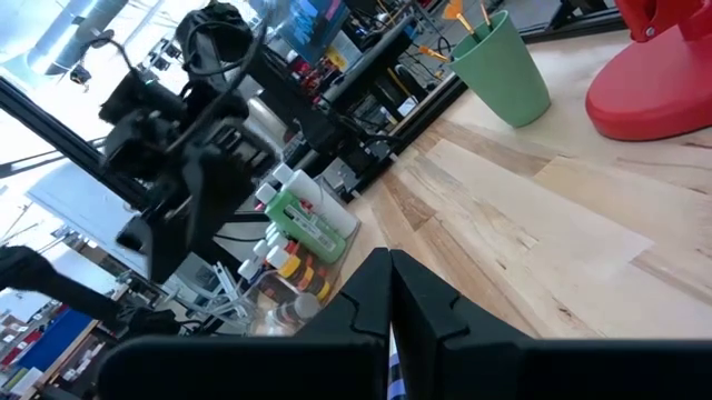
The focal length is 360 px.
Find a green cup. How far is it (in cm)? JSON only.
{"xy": [493, 65], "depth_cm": 40.8}
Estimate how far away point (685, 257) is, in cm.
21.8
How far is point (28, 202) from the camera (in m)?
3.357
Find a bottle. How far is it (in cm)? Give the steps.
Pixel: (303, 226)
Edge pixels: (289, 234), (308, 212)
Span in the image = sqrt((308 - 289)^2 + (234 - 212)^2) = 29 px
Physical span: about 4.6 cm
Distance = focal length * physical span / span in the image = 360 * 4.6 / 29 = 57.1 cm
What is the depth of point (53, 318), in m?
2.726
